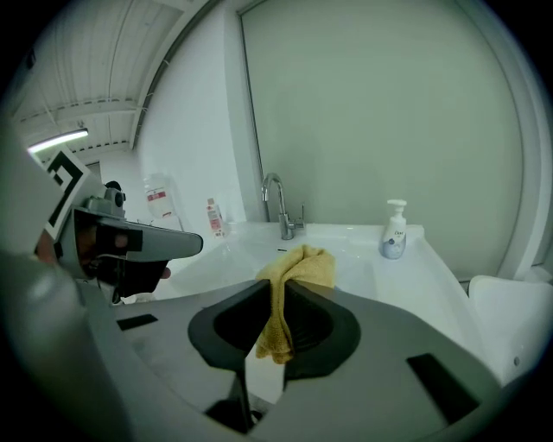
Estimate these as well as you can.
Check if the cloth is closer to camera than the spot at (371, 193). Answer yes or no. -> Yes.
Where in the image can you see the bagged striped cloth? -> I'd need a view that shows the bagged striped cloth, and this one doesn't.
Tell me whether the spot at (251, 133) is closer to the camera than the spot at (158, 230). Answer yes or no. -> No.
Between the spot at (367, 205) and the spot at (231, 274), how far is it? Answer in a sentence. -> It comes to 27.2 inches.
